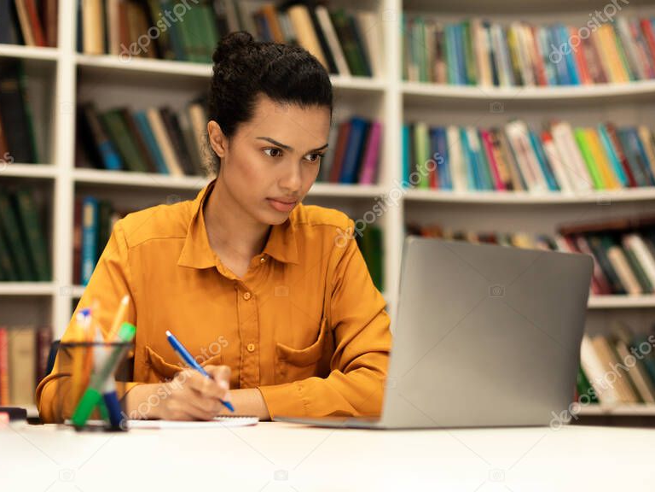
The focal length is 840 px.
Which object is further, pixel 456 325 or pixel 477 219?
pixel 477 219

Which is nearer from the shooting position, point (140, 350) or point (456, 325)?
point (456, 325)

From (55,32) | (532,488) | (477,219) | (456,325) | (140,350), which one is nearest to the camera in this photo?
(532,488)

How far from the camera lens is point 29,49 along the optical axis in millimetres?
2572

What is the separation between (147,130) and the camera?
273cm

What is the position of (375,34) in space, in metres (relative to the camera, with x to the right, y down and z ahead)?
(0.17, -0.74, 2.94)

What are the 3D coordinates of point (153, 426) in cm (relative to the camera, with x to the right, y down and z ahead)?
(-21, 22, 103)

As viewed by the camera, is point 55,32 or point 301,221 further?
point 55,32

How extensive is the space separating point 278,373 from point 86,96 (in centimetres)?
165

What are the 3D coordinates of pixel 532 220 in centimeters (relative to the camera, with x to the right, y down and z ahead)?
(78, -10, 320)

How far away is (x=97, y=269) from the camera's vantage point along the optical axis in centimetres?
154

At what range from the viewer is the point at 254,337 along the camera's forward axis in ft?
5.10

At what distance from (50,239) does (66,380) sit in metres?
1.85

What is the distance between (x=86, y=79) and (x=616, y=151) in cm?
182

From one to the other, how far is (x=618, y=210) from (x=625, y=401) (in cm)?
72

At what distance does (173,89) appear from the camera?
2.98 meters

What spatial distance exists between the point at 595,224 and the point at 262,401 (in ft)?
6.36

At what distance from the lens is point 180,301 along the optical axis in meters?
1.55

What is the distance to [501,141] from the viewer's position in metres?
2.99

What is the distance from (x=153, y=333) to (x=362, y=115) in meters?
1.76

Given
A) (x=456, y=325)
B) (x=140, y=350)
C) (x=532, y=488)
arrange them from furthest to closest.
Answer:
(x=140, y=350) > (x=456, y=325) > (x=532, y=488)

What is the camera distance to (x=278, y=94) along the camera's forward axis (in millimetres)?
1586

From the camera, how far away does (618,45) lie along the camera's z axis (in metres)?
2.95
